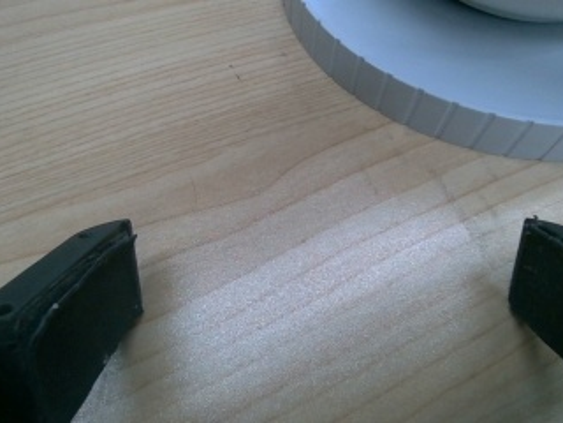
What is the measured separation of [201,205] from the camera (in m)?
0.138

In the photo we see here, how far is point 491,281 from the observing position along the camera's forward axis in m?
0.129

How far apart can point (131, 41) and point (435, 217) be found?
0.150 meters

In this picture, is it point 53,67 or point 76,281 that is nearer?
point 76,281

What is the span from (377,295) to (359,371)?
0.080 ft

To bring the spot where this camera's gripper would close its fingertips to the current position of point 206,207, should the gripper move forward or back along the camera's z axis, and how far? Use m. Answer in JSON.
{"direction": "forward", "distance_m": 0.024}

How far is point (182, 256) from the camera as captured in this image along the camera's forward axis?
13.0 centimetres

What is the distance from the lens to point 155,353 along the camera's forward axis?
0.382ft

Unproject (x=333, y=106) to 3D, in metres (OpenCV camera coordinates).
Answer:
(0.022, -0.043, 0.159)

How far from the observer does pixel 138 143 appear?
0.148m

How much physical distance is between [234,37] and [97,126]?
7.2 centimetres

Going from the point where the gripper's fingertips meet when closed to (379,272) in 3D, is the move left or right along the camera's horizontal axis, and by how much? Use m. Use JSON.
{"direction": "right", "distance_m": 0.023}

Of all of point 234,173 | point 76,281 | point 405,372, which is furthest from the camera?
point 234,173

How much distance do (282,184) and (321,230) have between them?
23 mm

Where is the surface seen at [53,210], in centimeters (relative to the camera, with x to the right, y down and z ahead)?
(-8.1, 0.0, 13.5)

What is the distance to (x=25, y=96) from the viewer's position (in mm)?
156

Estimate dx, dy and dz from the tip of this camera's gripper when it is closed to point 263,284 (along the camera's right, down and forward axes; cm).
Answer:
(-1.6, 1.7, 1.3)

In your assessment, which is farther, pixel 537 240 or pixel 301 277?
pixel 301 277

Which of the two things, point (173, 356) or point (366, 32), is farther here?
point (366, 32)

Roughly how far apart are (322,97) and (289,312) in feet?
0.295

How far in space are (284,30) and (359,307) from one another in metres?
0.129

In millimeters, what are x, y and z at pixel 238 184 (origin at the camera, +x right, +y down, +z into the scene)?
(-16, -10, 142)

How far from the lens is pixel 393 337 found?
12.0cm

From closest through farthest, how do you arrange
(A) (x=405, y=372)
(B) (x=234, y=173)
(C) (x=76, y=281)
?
(C) (x=76, y=281) → (A) (x=405, y=372) → (B) (x=234, y=173)

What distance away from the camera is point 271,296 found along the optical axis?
125 millimetres

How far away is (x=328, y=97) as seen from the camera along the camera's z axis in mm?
160

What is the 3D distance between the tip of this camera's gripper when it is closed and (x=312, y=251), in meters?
0.019
